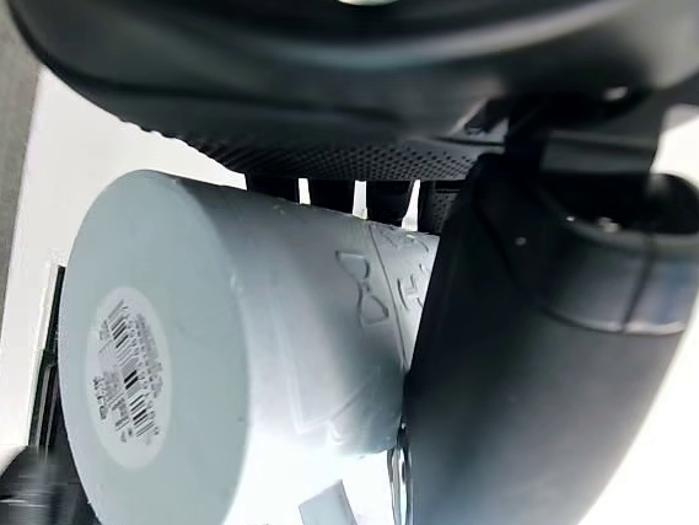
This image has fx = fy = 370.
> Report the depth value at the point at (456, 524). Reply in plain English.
The distance from the camera to the point at (456, 524) is 0.063 m.
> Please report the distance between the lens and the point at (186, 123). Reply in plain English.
Measured from the camera, the point at (186, 123) is 0.057 m away.
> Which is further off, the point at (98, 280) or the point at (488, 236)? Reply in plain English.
Comparing the point at (98, 280) with the point at (488, 236), the object at greater depth is the point at (98, 280).
